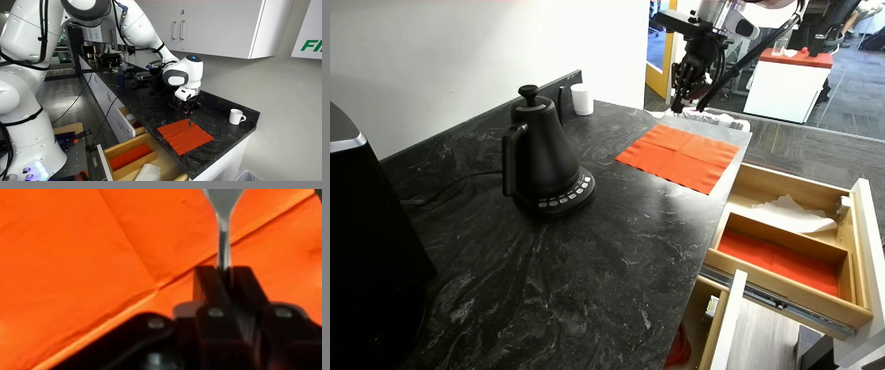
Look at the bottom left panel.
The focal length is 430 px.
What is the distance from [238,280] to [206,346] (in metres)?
0.060

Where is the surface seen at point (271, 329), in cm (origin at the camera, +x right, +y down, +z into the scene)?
(3.1, 1.4, 12.4)

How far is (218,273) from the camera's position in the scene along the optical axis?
16.7 centimetres

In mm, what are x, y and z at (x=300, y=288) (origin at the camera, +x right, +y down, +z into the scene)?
(94, 6, 294)

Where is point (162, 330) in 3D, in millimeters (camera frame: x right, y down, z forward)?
(0, 14, 119)

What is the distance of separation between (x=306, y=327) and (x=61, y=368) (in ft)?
0.225

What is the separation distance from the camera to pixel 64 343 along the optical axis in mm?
285

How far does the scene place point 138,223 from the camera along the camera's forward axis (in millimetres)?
278

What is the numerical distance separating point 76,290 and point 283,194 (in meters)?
0.152

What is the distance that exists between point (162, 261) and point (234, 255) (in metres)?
0.048

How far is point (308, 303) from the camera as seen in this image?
296 mm

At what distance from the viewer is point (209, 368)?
9.6 cm

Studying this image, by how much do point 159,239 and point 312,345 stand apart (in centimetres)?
18.2

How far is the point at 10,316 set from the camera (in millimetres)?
279

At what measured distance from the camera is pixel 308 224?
0.290 meters

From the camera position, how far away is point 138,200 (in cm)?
27.6

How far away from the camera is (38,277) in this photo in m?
0.278

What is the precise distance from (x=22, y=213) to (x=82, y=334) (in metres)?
0.089
